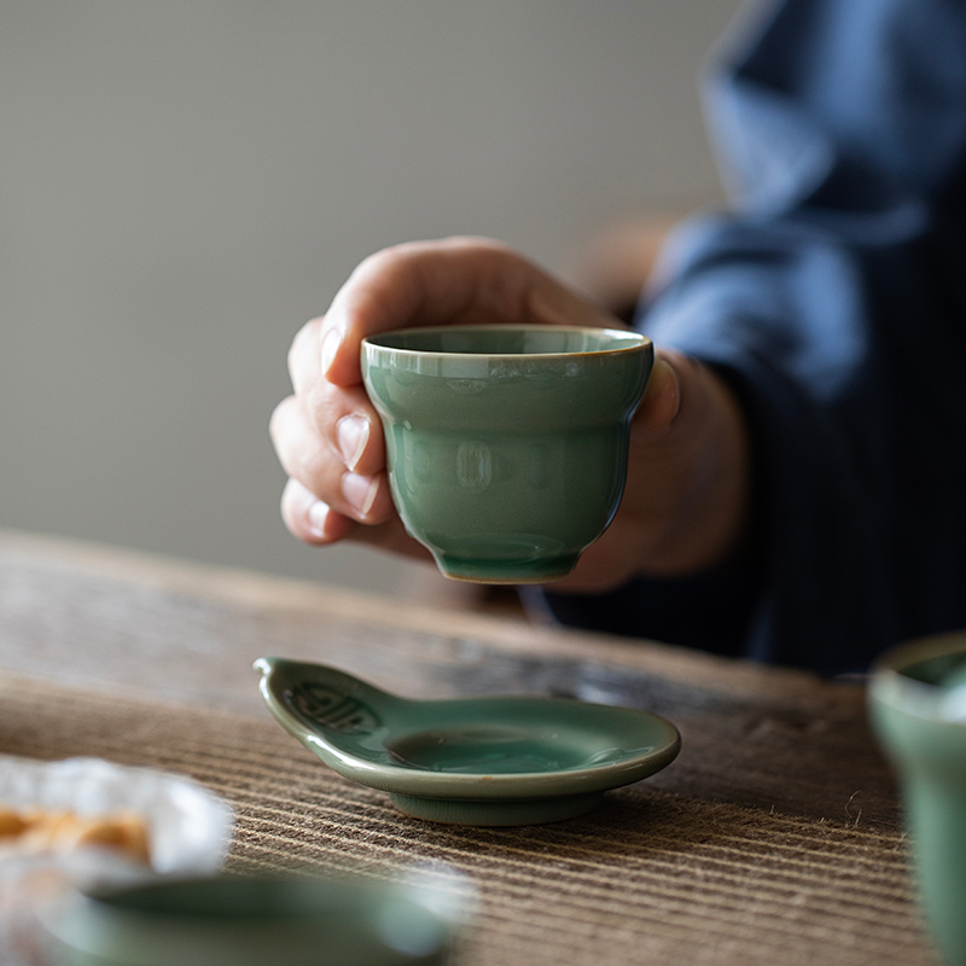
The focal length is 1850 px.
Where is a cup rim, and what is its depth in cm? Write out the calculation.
Position in the image: (510, 327)
Edges: (362, 339), (650, 339)
Size in pixels = 650 - 362 = 288 px
True size ≈ 7.0 cm
Distance from the camera = focal length × true size / size in pixels = 1850 × 7.0 / 288 = 45.0 cm
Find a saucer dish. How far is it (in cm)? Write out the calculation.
Position in the image: (469, 745)
Edges: (269, 709), (668, 763)
Size in pixels = √((668 - 269)² + (763 - 709)²) = 403 px
True size ≈ 10.0 cm
Distance from the camera = focal length × true size / size in pixels = 1850 × 10.0 / 403 = 45.9 cm
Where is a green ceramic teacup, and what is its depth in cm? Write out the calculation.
Position in the image: (507, 441)
Edges: (387, 453), (628, 426)
Size in pixels = √((628 - 387)² + (453 - 426)²) = 243 px
True size ≈ 5.7 cm
Distance from the camera = focal length × true size / size in pixels = 1850 × 5.7 / 243 = 43.4 cm
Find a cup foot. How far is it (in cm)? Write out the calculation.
Position in the image: (505, 569)
Edges: (440, 569), (572, 569)
Size in pixels = 572 - 440 = 132 px
True size ≈ 3.2 cm
Distance from the camera = focal length × true size / size in pixels = 1850 × 3.2 / 132 = 44.8 cm
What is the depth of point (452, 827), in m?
0.43
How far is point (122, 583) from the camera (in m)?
0.68
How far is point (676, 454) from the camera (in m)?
0.61
